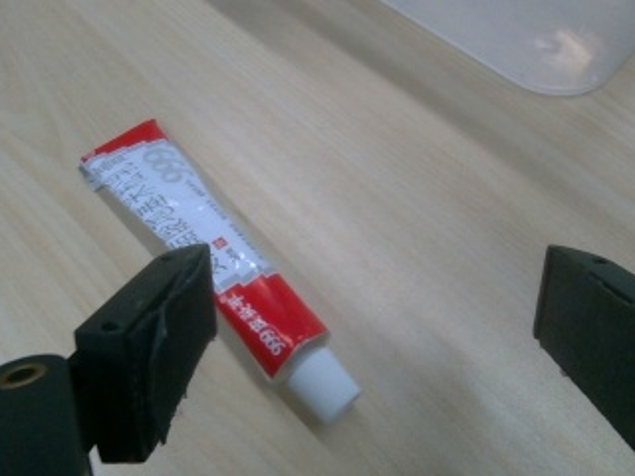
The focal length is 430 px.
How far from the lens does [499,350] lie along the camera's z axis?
133 millimetres

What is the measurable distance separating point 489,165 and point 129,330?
142 mm

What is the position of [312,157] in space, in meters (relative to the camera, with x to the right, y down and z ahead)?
(-0.002, -0.031, 0.166)

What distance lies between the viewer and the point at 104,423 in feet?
0.21

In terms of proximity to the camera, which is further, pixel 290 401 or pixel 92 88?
pixel 92 88

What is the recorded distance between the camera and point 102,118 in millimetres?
178

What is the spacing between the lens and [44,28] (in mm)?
201

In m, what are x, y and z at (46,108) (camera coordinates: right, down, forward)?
(-0.112, -0.054, 0.181)

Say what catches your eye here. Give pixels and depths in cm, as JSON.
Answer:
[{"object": "tube", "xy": [193, 211], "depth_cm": 14.0}, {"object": "box", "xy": [548, 46], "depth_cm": 18.6}]

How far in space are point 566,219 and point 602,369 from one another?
3.63 inches

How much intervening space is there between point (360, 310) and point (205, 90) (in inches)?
4.45

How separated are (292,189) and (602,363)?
11.2cm

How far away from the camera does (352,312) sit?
0.14 metres

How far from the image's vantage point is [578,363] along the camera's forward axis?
80 mm

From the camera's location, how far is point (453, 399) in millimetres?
128

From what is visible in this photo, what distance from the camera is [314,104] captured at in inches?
6.97

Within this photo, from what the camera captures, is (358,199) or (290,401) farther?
(358,199)

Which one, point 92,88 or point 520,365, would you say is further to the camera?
point 92,88
